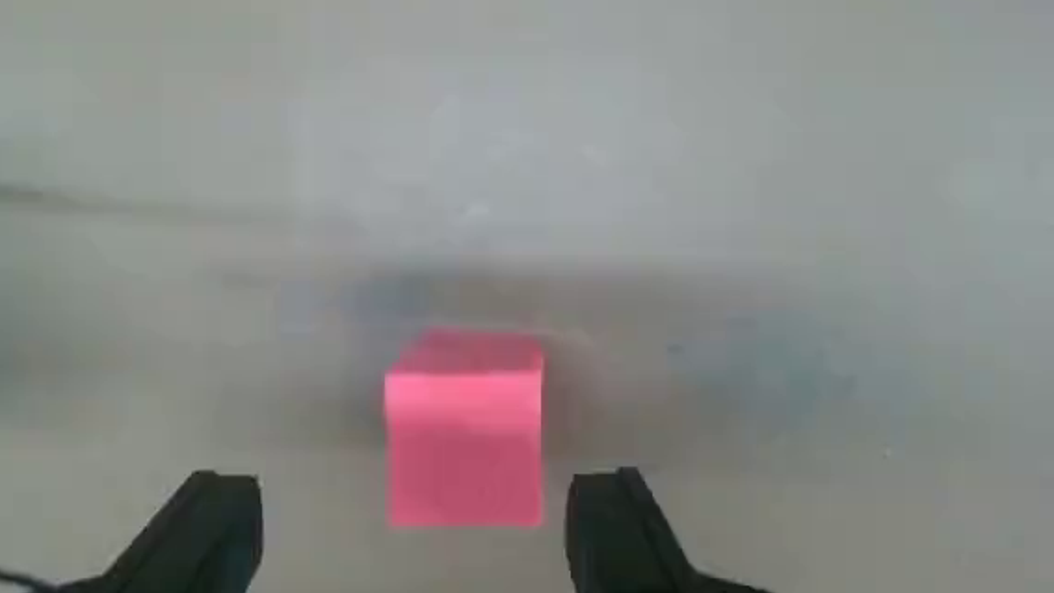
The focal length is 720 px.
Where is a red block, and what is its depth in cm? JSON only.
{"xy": [463, 424], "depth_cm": 27.1}
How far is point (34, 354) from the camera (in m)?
0.406
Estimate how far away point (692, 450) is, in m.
0.391
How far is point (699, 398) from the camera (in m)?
0.390
